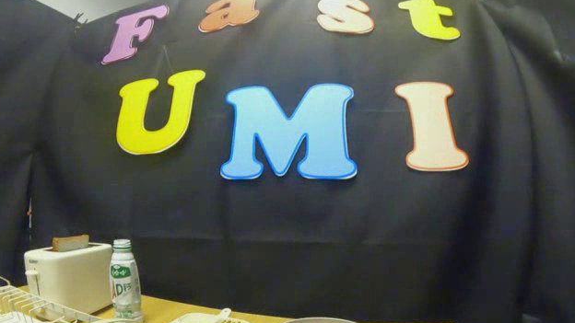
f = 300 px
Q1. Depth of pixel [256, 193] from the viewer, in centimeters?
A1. Roughly 68.6 cm.

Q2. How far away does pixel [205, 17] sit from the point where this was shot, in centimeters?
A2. About 86.0 cm from the camera.

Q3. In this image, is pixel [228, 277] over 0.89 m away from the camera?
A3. No

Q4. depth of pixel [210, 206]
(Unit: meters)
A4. Its depth is about 0.695 m.

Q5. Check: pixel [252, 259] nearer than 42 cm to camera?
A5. No

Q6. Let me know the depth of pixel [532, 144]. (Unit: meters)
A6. I'd estimate 0.582 m.

